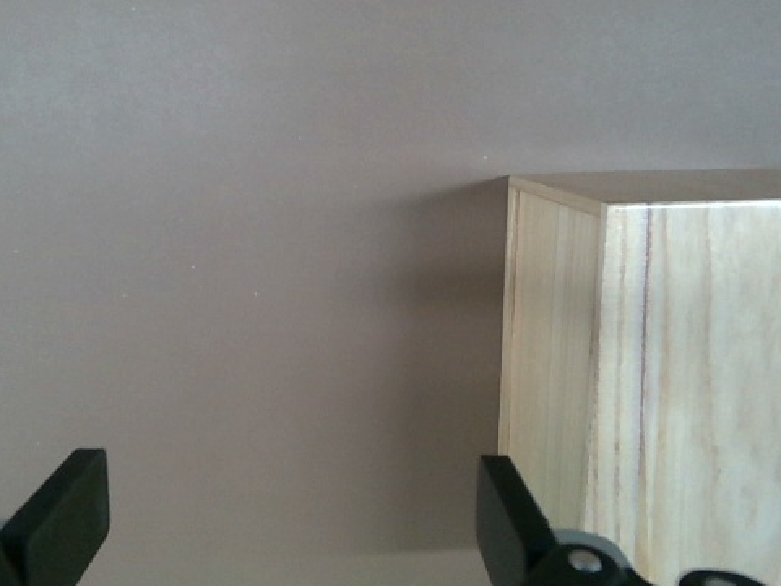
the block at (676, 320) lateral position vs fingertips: 240 mm right
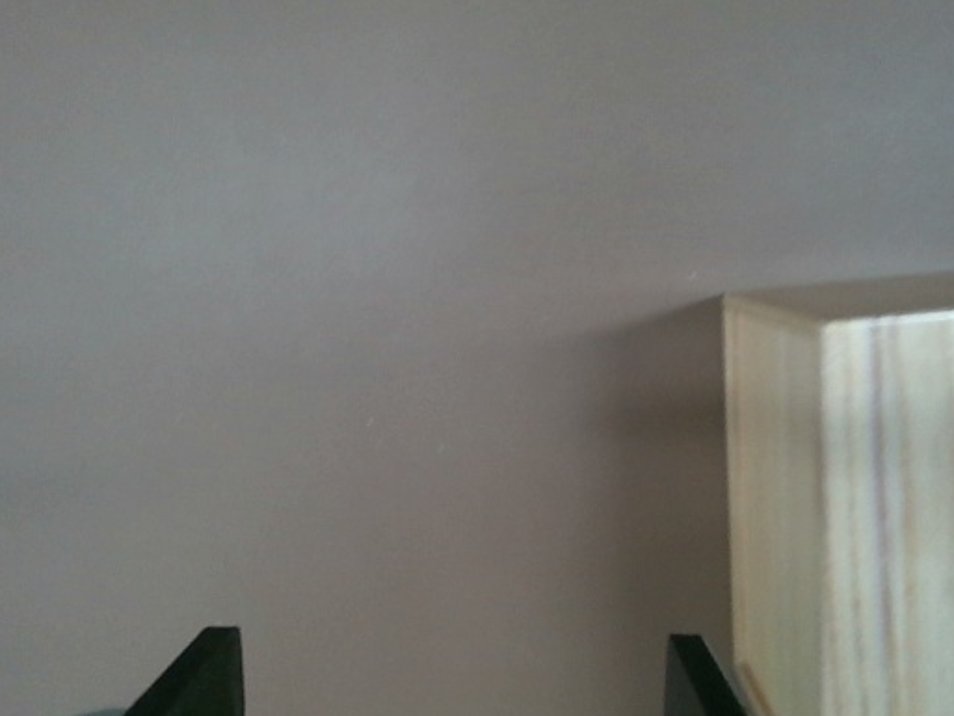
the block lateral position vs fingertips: 239 mm right
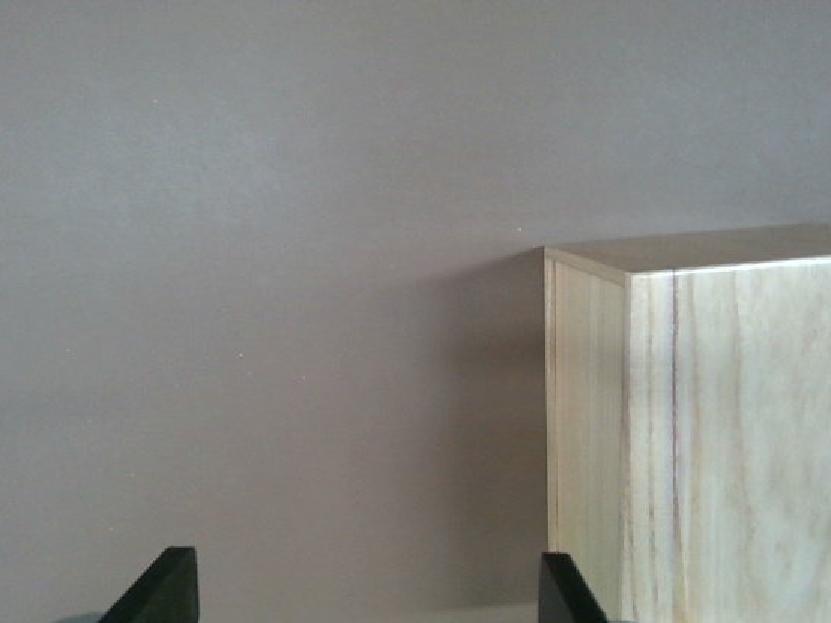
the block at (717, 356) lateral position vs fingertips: 215 mm right
